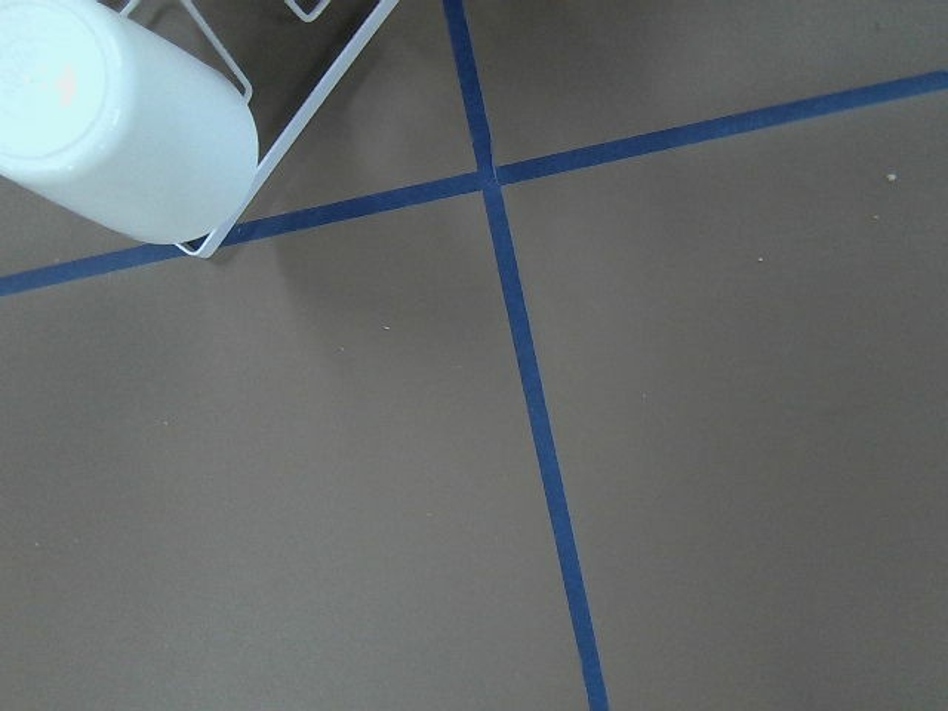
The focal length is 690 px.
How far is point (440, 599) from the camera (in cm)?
35.7
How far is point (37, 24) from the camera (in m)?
0.19
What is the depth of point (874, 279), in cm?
34.5
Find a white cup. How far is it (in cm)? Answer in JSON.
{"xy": [123, 129], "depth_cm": 19.5}
